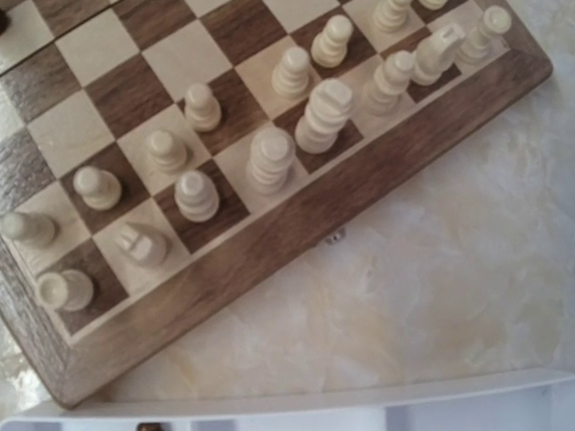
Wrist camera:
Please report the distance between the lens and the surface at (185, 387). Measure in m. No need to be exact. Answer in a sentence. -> The distance between the camera and the surface at (185, 387) comes out to 0.23 metres.
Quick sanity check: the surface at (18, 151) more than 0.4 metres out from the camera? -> no
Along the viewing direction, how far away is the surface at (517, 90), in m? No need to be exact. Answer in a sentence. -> The camera is separated from the surface at (517, 90) by 0.24 metres.
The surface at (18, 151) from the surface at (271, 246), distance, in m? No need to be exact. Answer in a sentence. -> The distance from the surface at (18, 151) to the surface at (271, 246) is 0.12 metres.
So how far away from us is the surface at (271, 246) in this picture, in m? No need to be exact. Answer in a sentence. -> Relative to the camera, the surface at (271, 246) sits at a depth of 0.21 metres.
